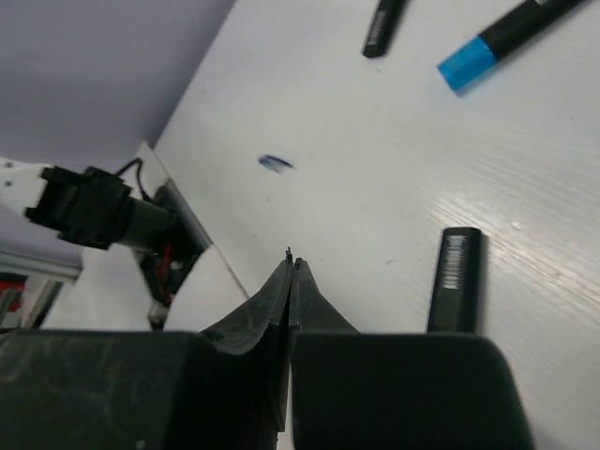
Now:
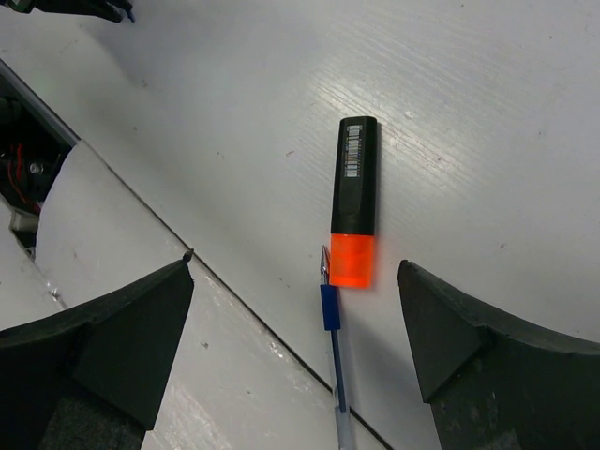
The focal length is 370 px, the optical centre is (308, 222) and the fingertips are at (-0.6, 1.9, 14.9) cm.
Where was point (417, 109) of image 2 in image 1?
[527, 220]
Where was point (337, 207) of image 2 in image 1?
[432, 320]
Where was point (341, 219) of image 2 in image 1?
[437, 334]
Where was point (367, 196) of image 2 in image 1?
[467, 310]
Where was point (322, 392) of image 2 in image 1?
out of view
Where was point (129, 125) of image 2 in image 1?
[251, 233]
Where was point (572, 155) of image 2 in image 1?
out of view
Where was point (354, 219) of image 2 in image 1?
[452, 335]
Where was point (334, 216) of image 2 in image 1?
[429, 327]
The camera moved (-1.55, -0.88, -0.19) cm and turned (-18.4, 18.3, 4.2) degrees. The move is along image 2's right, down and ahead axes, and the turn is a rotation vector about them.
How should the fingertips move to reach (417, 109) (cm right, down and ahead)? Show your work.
Match in image 1: (527, 220)
Lens distortion: small
Without the rotation = (527, 220) rotated by (18.4, -18.3, -4.2) degrees = (391, 93)
Parallax in x = 391 − 417 = -26 px
Pixels from centre = 391 − 308 = 83 px
Depth = (focal length × move right − pixels from centre × move ahead) ÷ parallax = (370 × (-1.55) − 83 × (-0.19)) ÷ (-26) = (-573.5 − (-15.77)) ÷ (-26) = -557.73 ÷ (-26) = 21.5 cm
Right of the camera = (x − centre x) × depth ÷ focal length = (417 − 308) × 21.5 ÷ 370 = 6.3 cm
Down from the camera = (y − centre y) × depth ÷ focal length = (109 − 222) × 21.5 ÷ 370 = -6.6 cm
Offset = (right, down, depth) − fingertips = (6.3, -6.6, 21.5) − (-0.6, 1.9, 14.9) = (6.9, -8.5, 6.6) cm
Between the fingers? no
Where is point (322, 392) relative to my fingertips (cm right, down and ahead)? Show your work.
Match in image 1: out of view, so can't triangulate
Estimated depth ≈ 24.0 cm
Right of the camera = (x − centre x) × depth ÷ focal length = (322 − 308) × 24.0 ÷ 370 = 0.9 cm
Down from the camera = (y − centre y) × depth ÷ focal length = (392 − 222) × 24.0 ÷ 370 = 11.0 cm
Offset = (right, down, depth) − fingertips = (0.9, 11.0, 24.0) − (-0.6, 1.9, 14.9) = (1.5, 9.1, 9.1) cm
Between the fingers? no
